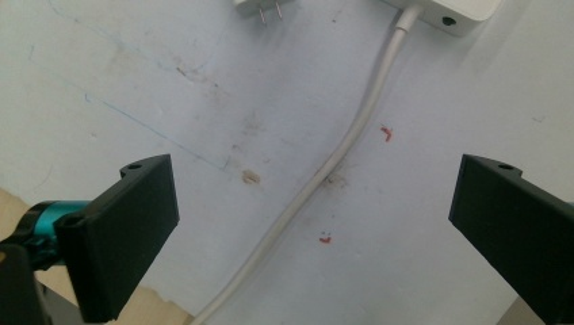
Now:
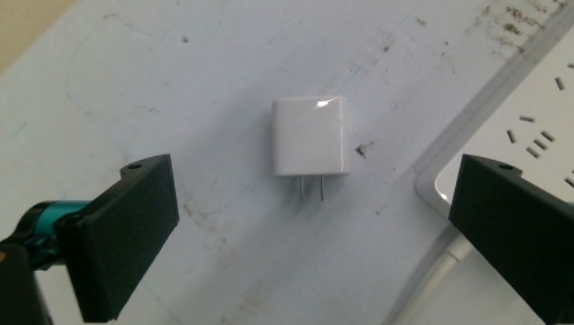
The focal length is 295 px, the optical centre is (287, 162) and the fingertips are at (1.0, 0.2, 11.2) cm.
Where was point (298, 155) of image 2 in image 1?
out of view
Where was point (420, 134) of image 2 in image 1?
out of view
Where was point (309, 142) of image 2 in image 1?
out of view
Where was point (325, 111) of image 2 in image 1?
out of view
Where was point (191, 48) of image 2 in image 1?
out of view
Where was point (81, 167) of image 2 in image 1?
[89, 65]
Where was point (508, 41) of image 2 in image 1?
out of view
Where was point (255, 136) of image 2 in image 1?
out of view
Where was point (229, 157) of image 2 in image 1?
[200, 16]
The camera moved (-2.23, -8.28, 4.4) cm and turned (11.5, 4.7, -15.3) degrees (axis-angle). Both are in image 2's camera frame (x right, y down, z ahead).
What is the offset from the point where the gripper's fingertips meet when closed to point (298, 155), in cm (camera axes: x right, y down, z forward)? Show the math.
Match in image 1: out of view, so can't triangulate
Depth ≈ 17.6 cm
Right of the camera = (x - centre x) * depth / focal length = (298 - 287) * 17.6 / 295 = 0.7 cm
Down from the camera = (y - centre y) * depth / focal length = (155 - 162) * 17.6 / 295 = -0.4 cm
Offset = (right, down, depth) - fingertips = (0.7, -0.4, 17.6) - (1.0, 0.2, 11.2) = (-0.3, -0.6, 6.4) cm
Between the fingers? no
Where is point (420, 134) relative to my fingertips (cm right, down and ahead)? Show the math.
Match in image 1: out of view, so can't triangulate
Depth ≈ 19.7 cm
Right of the camera = (x - centre x) * depth / focal length = (420 - 287) * 19.7 / 295 = 8.9 cm
Down from the camera = (y - centre y) * depth / focal length = (134 - 162) * 19.7 / 295 = -1.9 cm
Offset = (right, down, depth) - fingertips = (8.9, -1.9, 19.7) - (1.0, 0.2, 11.2) = (7.9, -2.1, 8.5) cm
Between the fingers? no
